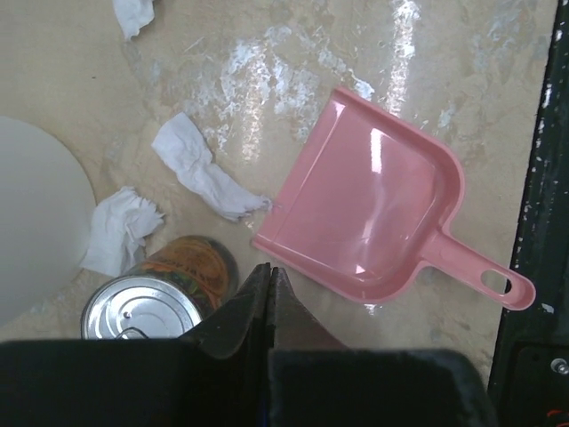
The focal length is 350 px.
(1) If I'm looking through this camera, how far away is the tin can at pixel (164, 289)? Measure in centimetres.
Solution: approximately 19.4 centimeters
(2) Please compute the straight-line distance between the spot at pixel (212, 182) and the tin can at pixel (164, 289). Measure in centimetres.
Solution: approximately 10.5 centimeters
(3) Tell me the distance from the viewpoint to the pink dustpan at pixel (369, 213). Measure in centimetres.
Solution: approximately 29.1 centimeters
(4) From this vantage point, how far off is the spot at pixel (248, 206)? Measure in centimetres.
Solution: approximately 28.2 centimeters
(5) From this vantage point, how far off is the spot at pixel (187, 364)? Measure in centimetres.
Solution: approximately 3.8 centimeters
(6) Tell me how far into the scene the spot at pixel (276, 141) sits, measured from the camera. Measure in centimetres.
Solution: approximately 28.4 centimeters
